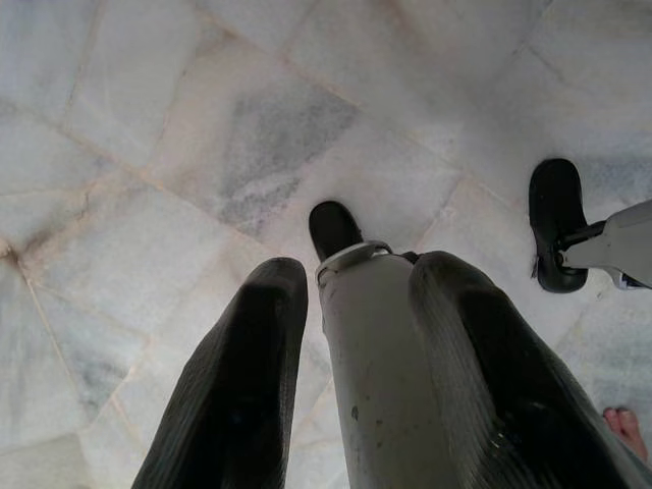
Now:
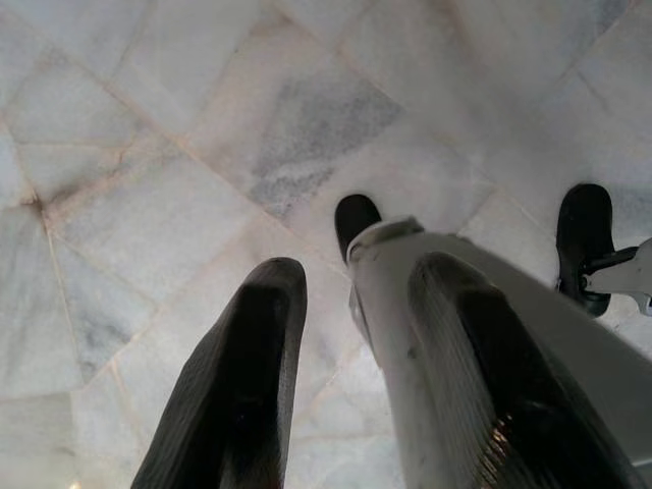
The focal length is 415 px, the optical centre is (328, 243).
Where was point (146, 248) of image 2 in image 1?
[127, 283]
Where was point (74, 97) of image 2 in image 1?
[30, 143]
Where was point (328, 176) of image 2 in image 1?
[295, 187]
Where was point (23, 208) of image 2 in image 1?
[0, 261]
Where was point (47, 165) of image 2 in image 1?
[15, 215]
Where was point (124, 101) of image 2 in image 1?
[80, 140]
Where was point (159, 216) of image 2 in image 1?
[134, 250]
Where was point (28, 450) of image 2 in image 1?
out of view
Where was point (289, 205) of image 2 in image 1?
[261, 221]
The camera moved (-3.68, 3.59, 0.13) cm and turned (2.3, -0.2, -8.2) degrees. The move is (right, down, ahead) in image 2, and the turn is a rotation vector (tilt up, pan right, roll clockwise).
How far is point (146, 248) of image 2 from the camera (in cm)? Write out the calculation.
Match in image 1: (127, 283)
Lens distortion: small
With the camera's turn undone = (127, 283) rotated by (-2.3, 0.2, 8.2) degrees = (123, 271)
Disparity in x = 123 - 146 = -23 px
Pixels from centre = 123 - 328 = -205 px
Depth = (focal length · move right - pixels from centre · move ahead) / disparity = (415 · (-3.68) - (-205) · 0.13) / (-23) = (-1527.2 - (-26.65)) / (-23) = -1500.55 / (-23) = 65.2 cm
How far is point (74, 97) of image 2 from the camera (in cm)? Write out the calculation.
Match in image 1: (30, 143)
Lens distortion: small
With the camera's turn undone = (30, 143) rotated by (-2.3, 0.2, 8.2) degrees = (51, 120)
Disparity in x = 51 - 74 = -23 px
Pixels from centre = 51 - 328 = -277 px
Depth = (focal length · move right - pixels from centre · move ahead) / disparity = (415 · (-3.68) - (-277) · 0.13) / (-23) = (-1527.2 - (-36.01)) / (-23) = -1491.19 / (-23) = 64.8 cm
